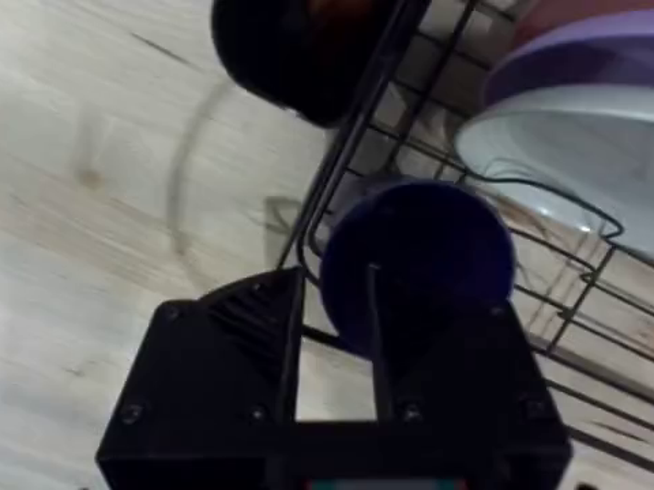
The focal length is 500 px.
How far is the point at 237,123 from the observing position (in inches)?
11.35

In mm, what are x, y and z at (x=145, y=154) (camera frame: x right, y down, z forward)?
(-106, -53, 289)

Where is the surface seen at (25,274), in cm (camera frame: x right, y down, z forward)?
(-18.5, 1.8, 30.6)

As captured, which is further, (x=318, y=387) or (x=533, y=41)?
(x=318, y=387)

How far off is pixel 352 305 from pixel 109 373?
0.21 m

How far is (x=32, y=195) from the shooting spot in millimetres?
292

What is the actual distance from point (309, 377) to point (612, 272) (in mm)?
214

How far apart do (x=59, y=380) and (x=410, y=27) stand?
30.9 cm

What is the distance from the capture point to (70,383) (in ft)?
1.08

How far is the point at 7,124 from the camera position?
0.28 metres

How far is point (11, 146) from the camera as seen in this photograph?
0.28 metres

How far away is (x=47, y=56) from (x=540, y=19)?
24.9 cm

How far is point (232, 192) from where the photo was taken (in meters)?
0.30

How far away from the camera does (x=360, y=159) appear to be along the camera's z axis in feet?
0.97

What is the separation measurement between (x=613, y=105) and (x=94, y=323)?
303mm

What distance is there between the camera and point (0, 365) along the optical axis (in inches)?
12.69

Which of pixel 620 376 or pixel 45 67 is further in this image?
pixel 620 376

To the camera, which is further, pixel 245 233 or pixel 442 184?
pixel 245 233

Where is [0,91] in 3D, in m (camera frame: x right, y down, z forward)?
(-0.180, -0.085, 0.274)

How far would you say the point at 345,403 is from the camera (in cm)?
34.9

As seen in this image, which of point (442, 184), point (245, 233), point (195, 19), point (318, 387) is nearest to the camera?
point (442, 184)

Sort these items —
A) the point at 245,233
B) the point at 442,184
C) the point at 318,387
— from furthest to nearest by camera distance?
the point at 318,387 → the point at 245,233 → the point at 442,184

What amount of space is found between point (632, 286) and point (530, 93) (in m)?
0.22
